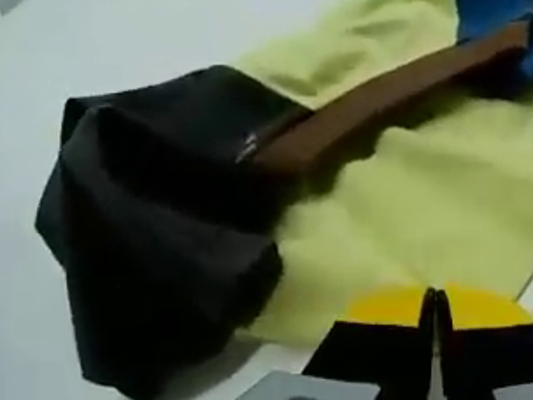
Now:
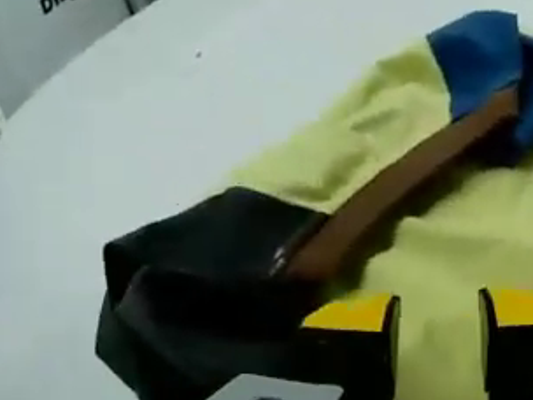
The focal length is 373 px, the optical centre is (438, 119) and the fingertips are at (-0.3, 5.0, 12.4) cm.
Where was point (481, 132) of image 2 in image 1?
[485, 57]
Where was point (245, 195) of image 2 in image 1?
[229, 74]
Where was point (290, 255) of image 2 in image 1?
[262, 143]
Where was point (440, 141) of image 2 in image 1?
[442, 59]
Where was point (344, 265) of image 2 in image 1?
[319, 164]
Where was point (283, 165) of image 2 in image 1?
[273, 53]
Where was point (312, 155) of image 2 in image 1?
[307, 48]
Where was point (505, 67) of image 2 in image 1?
[521, 0]
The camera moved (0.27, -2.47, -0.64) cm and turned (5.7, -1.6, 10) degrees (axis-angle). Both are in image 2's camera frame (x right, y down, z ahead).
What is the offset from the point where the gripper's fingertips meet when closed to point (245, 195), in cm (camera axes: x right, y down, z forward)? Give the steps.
Match in image 1: (229, 74)
Lens distortion: too large to triangulate
Estimated depth ≈ 14.5 cm
Right of the camera ≈ -8.4 cm
Down from the camera ≈ 3.3 cm
From the fingertips = (right, down, depth) − fingertips = (-8.4, 3.3, 14.5) − (-0.3, 5.0, 12.4) = (-8.1, -1.7, 2.1) cm
Would closing now pinch that exact spot? no
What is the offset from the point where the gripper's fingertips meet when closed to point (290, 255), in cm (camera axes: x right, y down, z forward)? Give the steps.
Match in image 1: (262, 143)
Lens distortion: too large to triangulate
Estimated depth ≈ 13.3 cm
Right of the camera ≈ -5.9 cm
Down from the camera ≈ 5.4 cm
From the fingertips = (right, down, depth) − fingertips = (-5.9, 5.4, 13.3) − (-0.3, 5.0, 12.4) = (-5.6, 0.4, 0.9) cm
Would closing now pinch that exact spot? no
